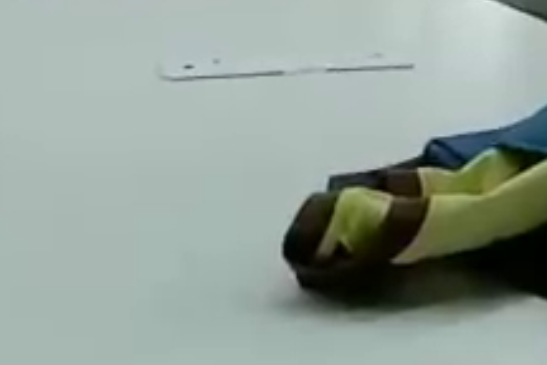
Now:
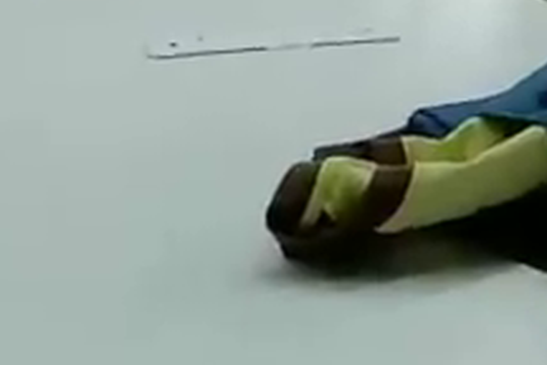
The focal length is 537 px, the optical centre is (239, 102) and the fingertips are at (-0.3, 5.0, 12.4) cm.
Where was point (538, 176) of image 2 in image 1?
out of view
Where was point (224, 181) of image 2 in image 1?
[238, 205]
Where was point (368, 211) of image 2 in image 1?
[384, 243]
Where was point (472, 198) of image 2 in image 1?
[487, 230]
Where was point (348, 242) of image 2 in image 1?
[364, 273]
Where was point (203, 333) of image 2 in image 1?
[217, 359]
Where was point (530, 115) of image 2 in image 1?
[546, 148]
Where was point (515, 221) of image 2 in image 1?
[528, 253]
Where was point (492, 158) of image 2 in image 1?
[508, 191]
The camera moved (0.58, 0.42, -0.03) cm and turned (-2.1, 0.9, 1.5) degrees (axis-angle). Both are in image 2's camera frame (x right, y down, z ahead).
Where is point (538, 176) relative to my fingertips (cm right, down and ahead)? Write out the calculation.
In image 1: out of view, so can't triangulate
Depth ~ 26.0 cm
Right of the camera ~ 16.4 cm
Down from the camera ~ 4.1 cm
Offset = (right, down, depth) - fingertips = (16.4, 4.1, 26.0) - (-0.3, 5.0, 12.4) = (16.7, -0.9, 13.6) cm
Between the fingers? no
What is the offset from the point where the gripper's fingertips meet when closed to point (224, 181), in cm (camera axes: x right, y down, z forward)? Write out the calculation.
In image 1: (238, 205)
Lens distortion: small
Corrected for the turn = (238, 205) rotated by (2.1, -0.9, -1.5) degrees = (232, 185)
Parallax in x = 232 - 224 = 8 px, too small to triangulate
Depth ~ 34.5 cm
Right of the camera = (x - centre x) * depth / focal length = (224 - 239) * 34.5 / 537 = -1.0 cm
Down from the camera = (y - centre y) * depth / focal length = (181 - 102) * 34.5 / 537 = 5.1 cm
Offset = (right, down, depth) - fingertips = (-1.0, 5.1, 34.5) - (-0.3, 5.0, 12.4) = (-0.7, 0.1, 22.1) cm
Between the fingers? no
